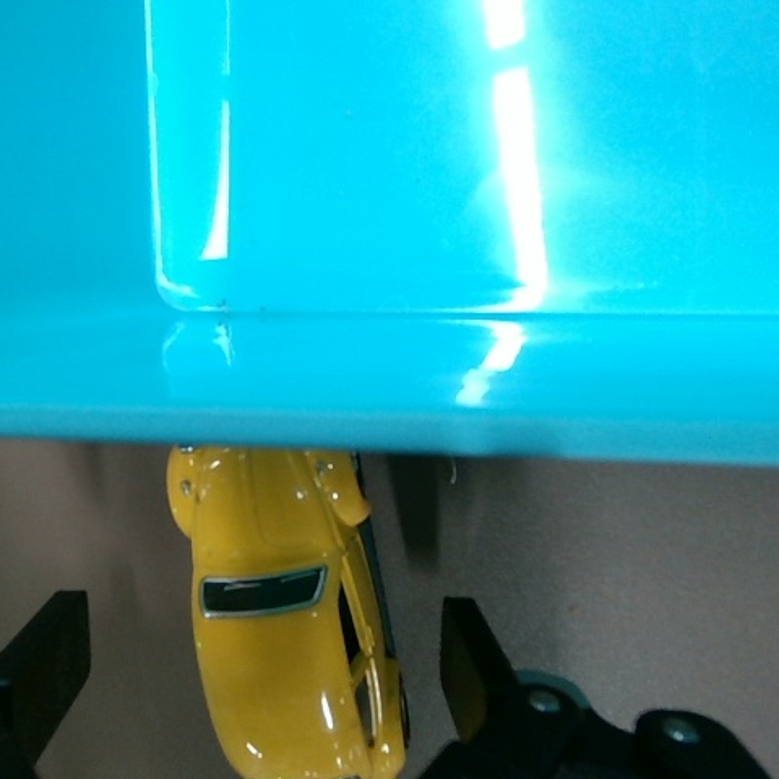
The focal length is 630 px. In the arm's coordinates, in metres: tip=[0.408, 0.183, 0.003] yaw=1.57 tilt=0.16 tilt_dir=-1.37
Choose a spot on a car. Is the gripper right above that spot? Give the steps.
Car: pixel (286, 649)
Spot straight below the gripper: (265, 634)
Error right in the picture ≈ 0.010 m
Error up in the picture ≈ 0.008 m (as if seen from straight overhead; perspective puts the point's pixel below the landing spot)
Picture right, in the arm's axes = (cos(yaw), sin(yaw)) = (cos(1.57), sin(1.57)) = (0.001, 1.000)
Picture up, in the arm's axes = (-sin(yaw), cos(yaw)) = (-1.000, 0.001)
Move = error right × picture right + error up × picture up = 0.010 × (0.001, 1.000) + 0.008 × (-1.000, 0.001) = (-0.008, 0.010) m
Goal = tip + move = (0.408, 0.183) + (-0.008, 0.010) = (0.400, 0.193) m
Length of the move = √((-0.008)² + 0.010²) = 0.013 m
Lined up (within 0.02 m)? 0.013 < 0.02, so yes
